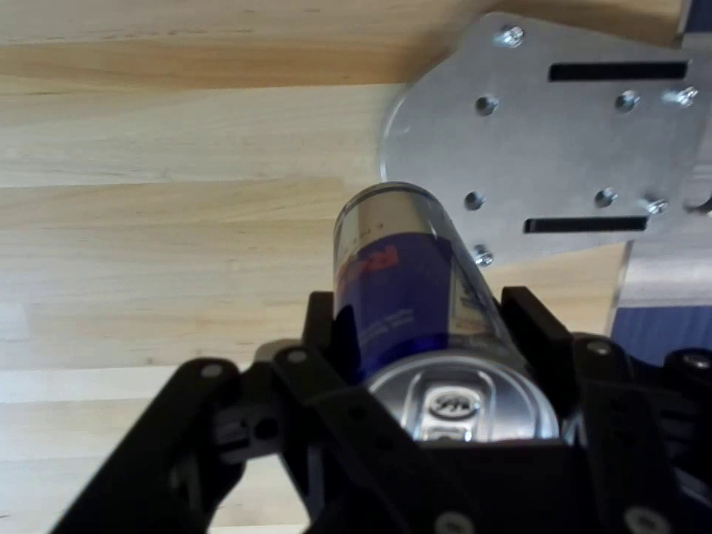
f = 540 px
Query: Which one is more distant from the lens: the can at 406,288 or the spot at pixel 693,209?
Result: the spot at pixel 693,209
Query: Work out how far the spot at pixel 186,234 is from the camera's viewpoint.
Result: 16.8 inches
Query: How far off is the spot at pixel 24,110 from whoever took this picture?
Result: 14.8 inches
Query: If you measured straight from the spot at pixel 24,110 to the can at 406,288 with a ruler, what would you get?
Result: 14.3 inches
Query: So how far is the spot at pixel 27,191 from the spot at pixel 186,234?
Result: 4.9 inches
Query: distance camera the spot at pixel 391,358
Result: 4.9 inches
Query: Under 7.7 inches from the camera, the spot at pixel 27,191?
Result: no
